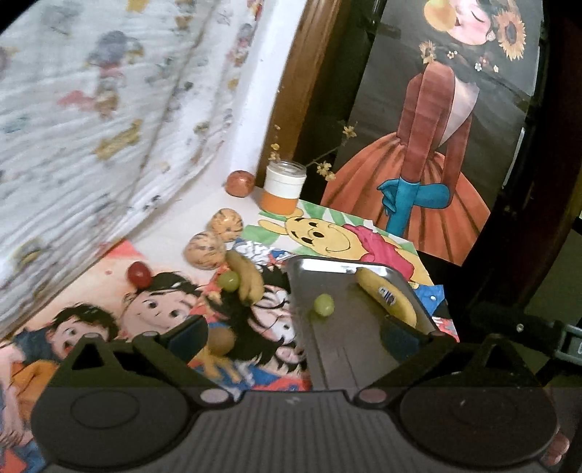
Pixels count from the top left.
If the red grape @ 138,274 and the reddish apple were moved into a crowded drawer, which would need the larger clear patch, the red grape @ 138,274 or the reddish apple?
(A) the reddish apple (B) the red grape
(A) the reddish apple

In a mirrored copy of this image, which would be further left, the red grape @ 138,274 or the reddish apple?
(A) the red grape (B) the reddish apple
(B) the reddish apple

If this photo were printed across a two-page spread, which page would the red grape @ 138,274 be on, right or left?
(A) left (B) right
(A) left

